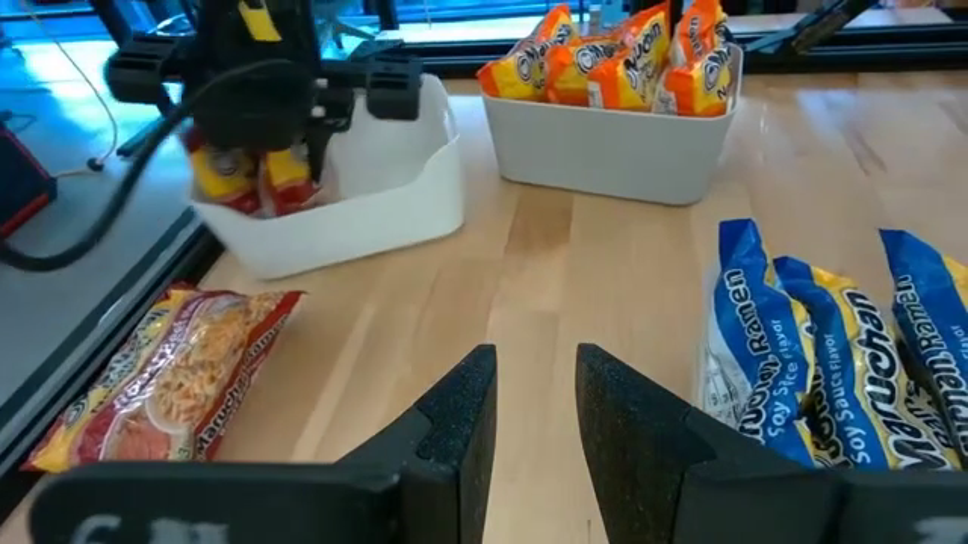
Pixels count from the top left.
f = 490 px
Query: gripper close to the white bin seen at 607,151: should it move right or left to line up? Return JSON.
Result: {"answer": "right"}
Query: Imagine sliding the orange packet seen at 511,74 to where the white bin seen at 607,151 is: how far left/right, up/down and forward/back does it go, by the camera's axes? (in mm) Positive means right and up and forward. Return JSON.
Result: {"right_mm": 73, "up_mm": -62, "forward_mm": -6}
